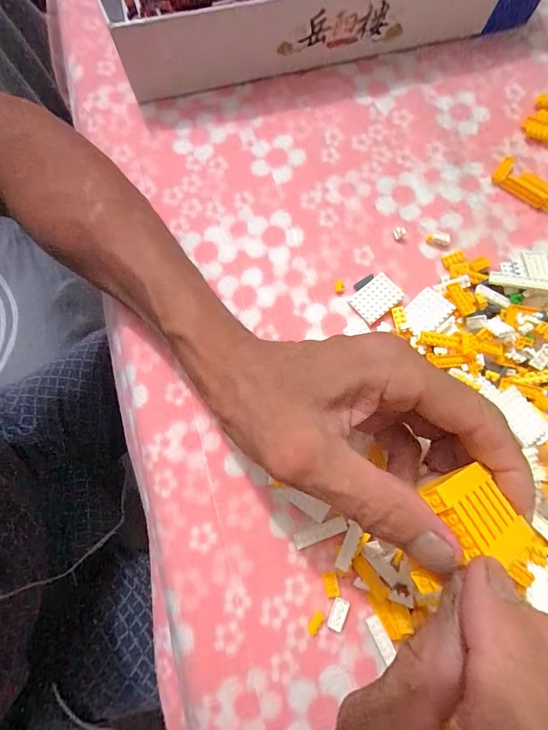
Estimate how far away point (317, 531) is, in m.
0.21
